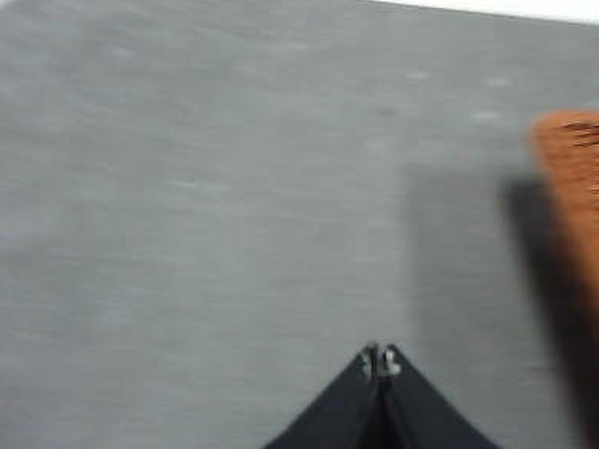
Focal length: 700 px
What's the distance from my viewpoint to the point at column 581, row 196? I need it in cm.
30 centimeters
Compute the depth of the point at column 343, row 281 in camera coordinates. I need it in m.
0.34 meters
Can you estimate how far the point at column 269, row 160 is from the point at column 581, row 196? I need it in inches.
8 inches
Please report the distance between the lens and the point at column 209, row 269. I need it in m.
0.34 meters
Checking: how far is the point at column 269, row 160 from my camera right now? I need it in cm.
43 centimeters
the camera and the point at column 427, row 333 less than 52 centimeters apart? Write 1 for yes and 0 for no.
1
